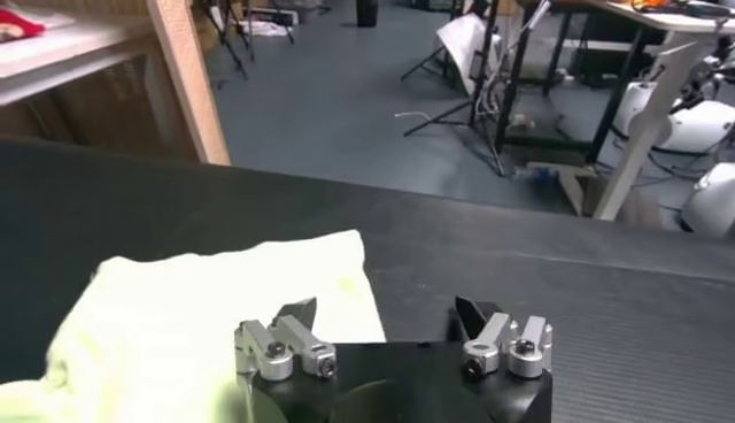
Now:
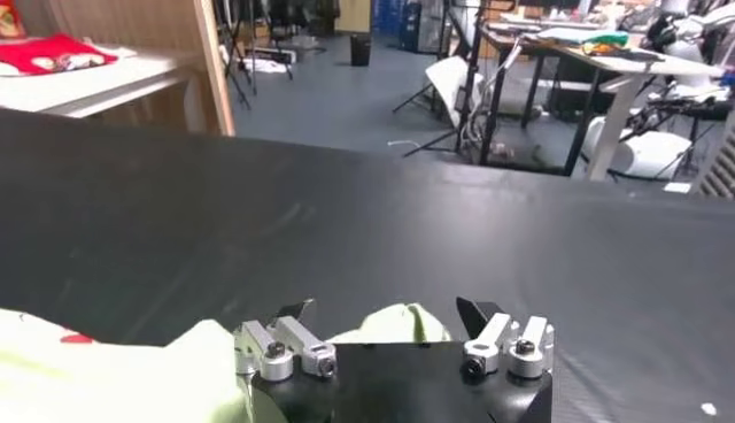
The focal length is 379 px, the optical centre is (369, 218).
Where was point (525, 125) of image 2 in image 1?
[547, 92]
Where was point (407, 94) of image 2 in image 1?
[416, 59]
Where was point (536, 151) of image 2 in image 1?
[560, 121]
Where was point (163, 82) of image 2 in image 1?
[107, 59]
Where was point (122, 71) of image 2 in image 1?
[47, 47]
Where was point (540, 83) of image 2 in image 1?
[565, 43]
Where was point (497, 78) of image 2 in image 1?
[520, 41]
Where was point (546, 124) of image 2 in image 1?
[570, 90]
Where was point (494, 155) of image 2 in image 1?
[512, 128]
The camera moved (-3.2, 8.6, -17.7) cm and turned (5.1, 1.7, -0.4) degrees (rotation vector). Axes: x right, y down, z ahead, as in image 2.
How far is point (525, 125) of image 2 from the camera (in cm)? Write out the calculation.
Match in image 1: (547, 92)
Lens distortion: small
Without the rotation = (547, 92) rotated by (-5.1, -1.7, 0.4) degrees = (530, 131)
Disparity in y = 131 - 125 = 6 px, too small to triangulate
Estimated depth: about 311.6 cm
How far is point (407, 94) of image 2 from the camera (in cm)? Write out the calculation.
Match in image 1: (416, 59)
Lens distortion: small
Without the rotation = (416, 59) rotated by (-5.1, -1.7, 0.4) degrees = (404, 98)
Disparity in y = 98 - 94 = 4 px, too small to triangulate
Estimated depth: about 377.4 cm
